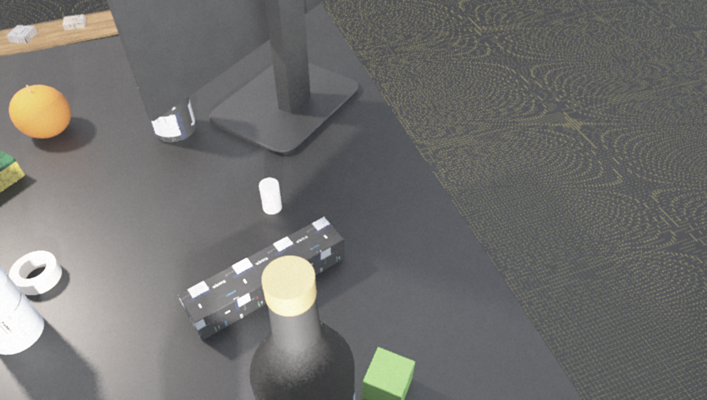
Q: If I'm looking through this camera, how far away is the cylinder at (270, 196)?
(a) 27.9 inches
(b) 60.1 inches
A: a
Q: Depth reading at the cube at (388, 377)?
(a) 10.1 inches
(b) 43.9 inches
(c) 21.1 inches
A: c
Q: Straight-line distance, point (303, 353) to the cube at (388, 377)?
(a) 6.0 inches
(b) 8.7 inches
(c) 4.1 inches
A: b
Q: Range to the monitor at (215, 42)?
(a) 27.3 inches
(b) 45.9 inches
A: a
Q: I'd like the distance from the camera to point (277, 384).
(a) 20.0 inches
(b) 13.9 inches
A: b
